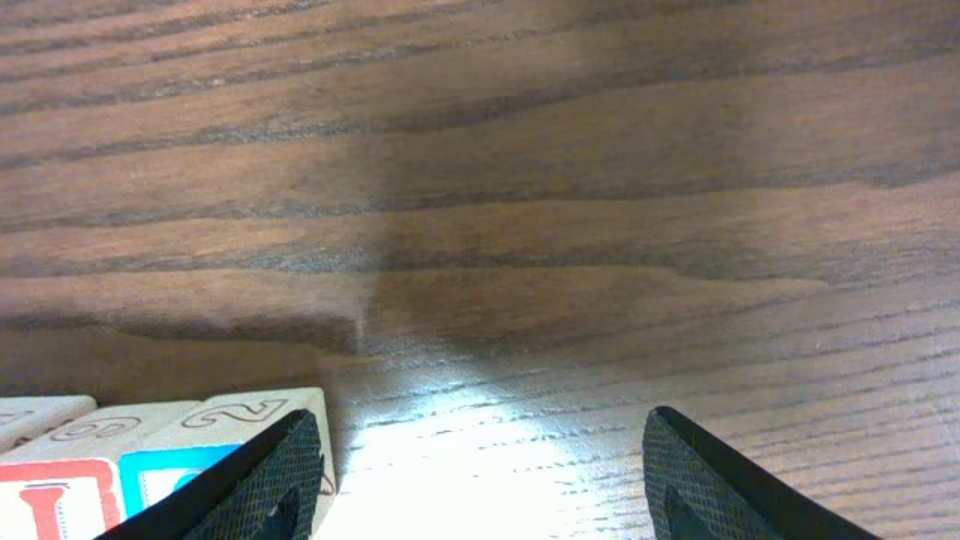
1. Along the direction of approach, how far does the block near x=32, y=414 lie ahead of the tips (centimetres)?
1.4cm
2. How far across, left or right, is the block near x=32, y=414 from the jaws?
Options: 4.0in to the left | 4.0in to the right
4.0in to the left
